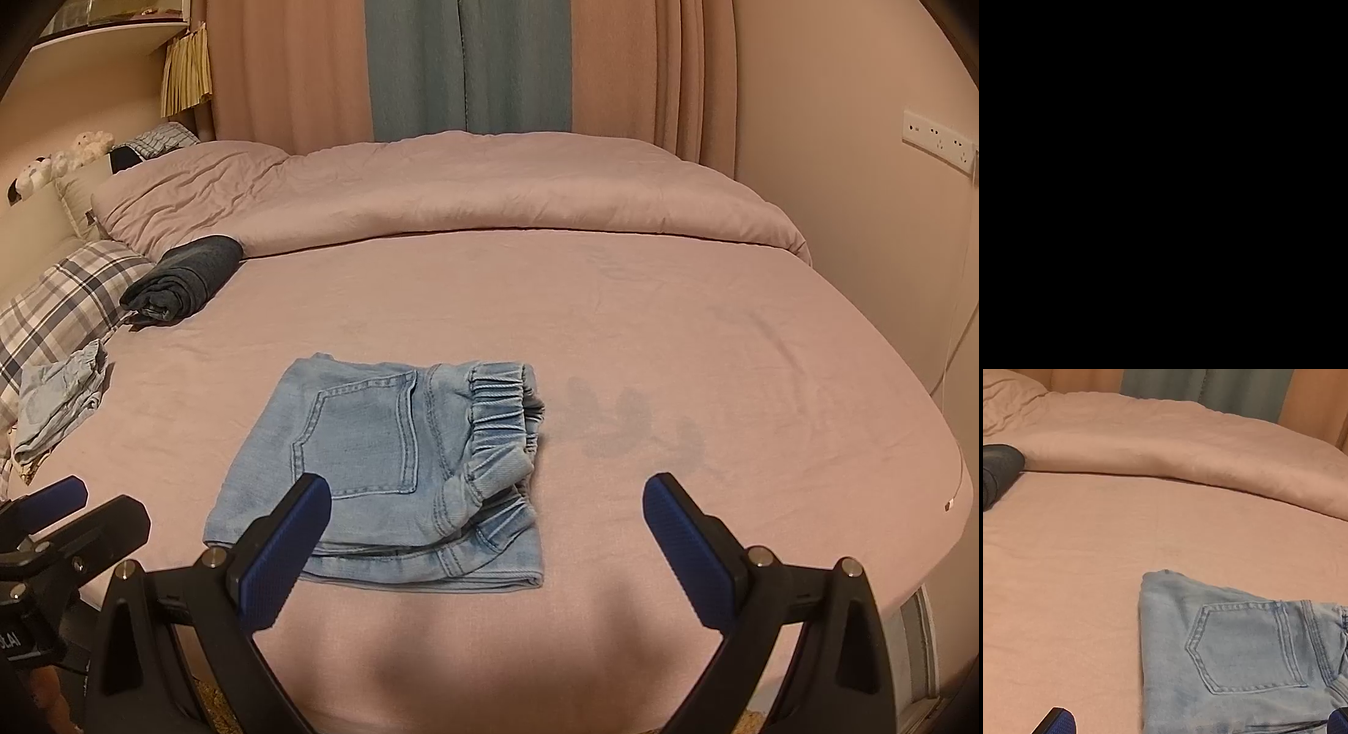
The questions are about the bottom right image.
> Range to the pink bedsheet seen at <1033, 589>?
Approximately 0.340 m
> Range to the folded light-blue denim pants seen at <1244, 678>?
Approximately 0.247 m
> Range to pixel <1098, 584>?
Approximately 0.360 m
